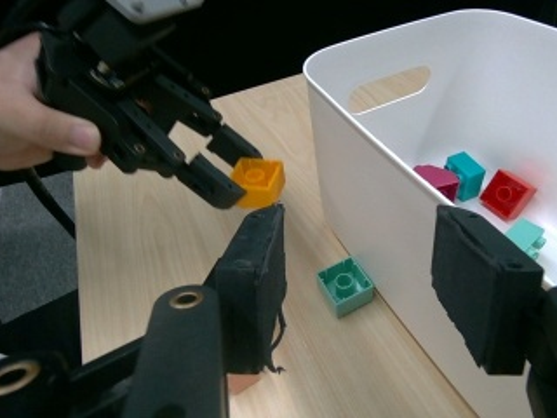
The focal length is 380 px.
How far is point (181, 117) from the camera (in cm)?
26.3
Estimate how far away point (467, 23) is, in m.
0.303
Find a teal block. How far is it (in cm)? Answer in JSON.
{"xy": [347, 284], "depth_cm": 28.5}
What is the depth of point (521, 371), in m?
0.075
